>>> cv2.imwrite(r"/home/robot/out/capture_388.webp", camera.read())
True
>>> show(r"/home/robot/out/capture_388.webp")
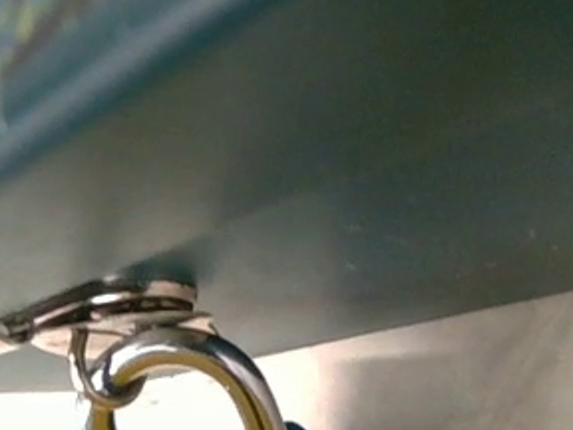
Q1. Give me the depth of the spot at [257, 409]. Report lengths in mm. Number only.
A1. 81

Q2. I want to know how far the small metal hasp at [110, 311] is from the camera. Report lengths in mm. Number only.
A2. 75

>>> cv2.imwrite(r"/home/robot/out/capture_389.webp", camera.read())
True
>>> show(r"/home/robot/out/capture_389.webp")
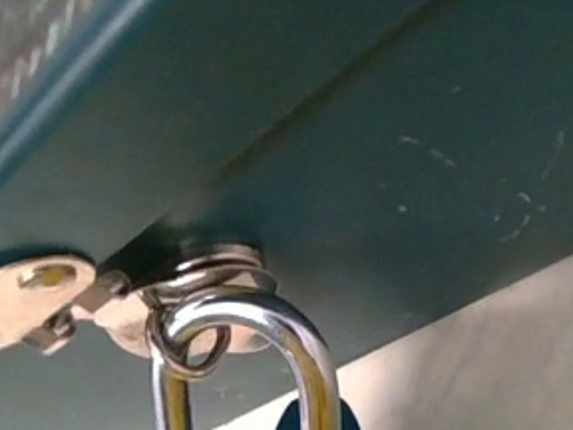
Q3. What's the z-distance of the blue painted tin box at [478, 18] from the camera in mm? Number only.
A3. 57

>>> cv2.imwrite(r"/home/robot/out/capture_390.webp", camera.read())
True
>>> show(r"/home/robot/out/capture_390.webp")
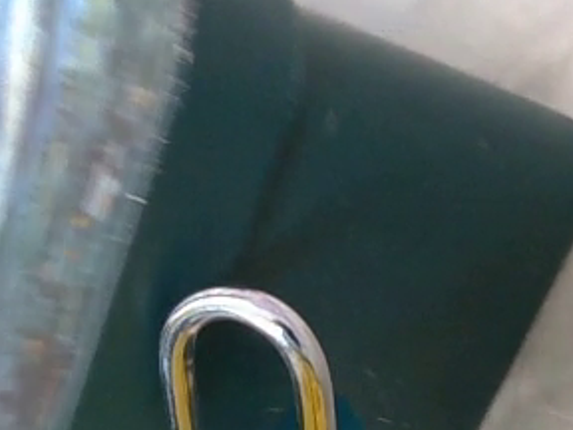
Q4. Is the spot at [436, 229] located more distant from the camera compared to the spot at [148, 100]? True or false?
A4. true

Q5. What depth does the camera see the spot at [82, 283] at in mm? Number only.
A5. 93

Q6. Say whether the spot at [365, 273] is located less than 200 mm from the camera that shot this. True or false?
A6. true

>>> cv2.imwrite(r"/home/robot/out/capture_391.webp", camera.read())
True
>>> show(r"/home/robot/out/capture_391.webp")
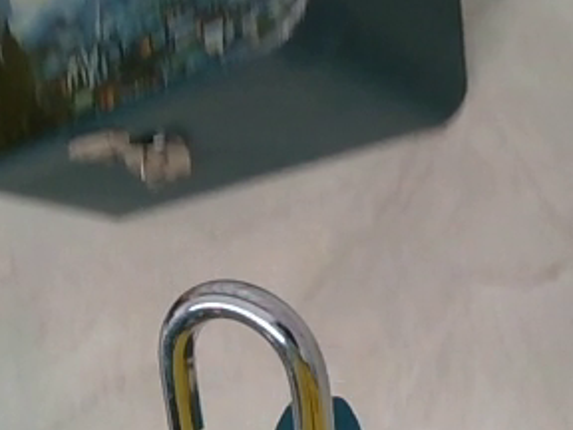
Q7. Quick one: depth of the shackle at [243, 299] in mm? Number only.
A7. 81

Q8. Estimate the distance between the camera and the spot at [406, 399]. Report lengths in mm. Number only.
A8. 218

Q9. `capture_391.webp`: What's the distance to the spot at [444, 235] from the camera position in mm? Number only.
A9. 220

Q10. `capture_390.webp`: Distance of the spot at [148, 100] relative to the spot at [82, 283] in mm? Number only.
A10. 23

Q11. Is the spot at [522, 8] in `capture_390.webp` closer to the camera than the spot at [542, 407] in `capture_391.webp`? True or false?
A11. true

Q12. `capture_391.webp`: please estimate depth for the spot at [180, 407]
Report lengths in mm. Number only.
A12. 96

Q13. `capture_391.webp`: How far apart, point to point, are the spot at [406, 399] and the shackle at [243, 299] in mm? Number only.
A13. 149

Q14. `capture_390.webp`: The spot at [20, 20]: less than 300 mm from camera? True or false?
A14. true

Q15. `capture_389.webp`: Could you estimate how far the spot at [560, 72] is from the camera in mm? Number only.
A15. 65

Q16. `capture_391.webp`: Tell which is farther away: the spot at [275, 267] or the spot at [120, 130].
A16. spot at [275, 267]

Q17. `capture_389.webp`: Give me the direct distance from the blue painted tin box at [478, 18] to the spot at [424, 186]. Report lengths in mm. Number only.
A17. 23

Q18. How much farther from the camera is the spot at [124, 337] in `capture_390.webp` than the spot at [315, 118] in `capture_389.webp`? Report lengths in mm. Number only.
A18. 27

